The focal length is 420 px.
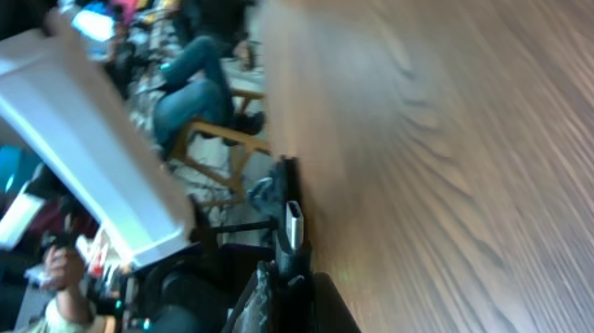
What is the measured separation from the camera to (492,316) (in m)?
0.251

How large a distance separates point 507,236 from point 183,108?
164.2 cm

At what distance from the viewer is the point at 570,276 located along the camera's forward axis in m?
0.217

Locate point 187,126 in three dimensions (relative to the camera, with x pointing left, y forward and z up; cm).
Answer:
(47.0, 181.5, 17.6)

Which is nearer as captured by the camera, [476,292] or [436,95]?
[476,292]

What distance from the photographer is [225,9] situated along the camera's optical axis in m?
2.884

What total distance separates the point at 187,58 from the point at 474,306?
1.800 metres

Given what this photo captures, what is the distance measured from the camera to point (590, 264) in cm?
20.9

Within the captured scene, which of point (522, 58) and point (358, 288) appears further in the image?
point (358, 288)

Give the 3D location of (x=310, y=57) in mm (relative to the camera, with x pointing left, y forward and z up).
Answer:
(-18, 548, 144)

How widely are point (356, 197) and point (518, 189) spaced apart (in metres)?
0.165

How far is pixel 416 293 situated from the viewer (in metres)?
0.306

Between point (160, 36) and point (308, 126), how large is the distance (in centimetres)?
223.1

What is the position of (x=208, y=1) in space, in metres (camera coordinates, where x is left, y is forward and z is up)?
(0.612, 2.845, 1.139)

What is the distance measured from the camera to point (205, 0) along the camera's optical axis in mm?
2838

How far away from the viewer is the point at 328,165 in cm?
45.1

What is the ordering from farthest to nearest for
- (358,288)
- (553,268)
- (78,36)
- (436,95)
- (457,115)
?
(358,288), (436,95), (457,115), (78,36), (553,268)

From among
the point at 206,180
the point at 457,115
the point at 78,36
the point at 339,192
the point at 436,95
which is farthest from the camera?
the point at 206,180

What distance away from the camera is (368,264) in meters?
0.359

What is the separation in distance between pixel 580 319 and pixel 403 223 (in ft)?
0.456

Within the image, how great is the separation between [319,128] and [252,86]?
7.603 ft

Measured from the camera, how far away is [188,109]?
1.760m

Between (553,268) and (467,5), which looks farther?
(467,5)
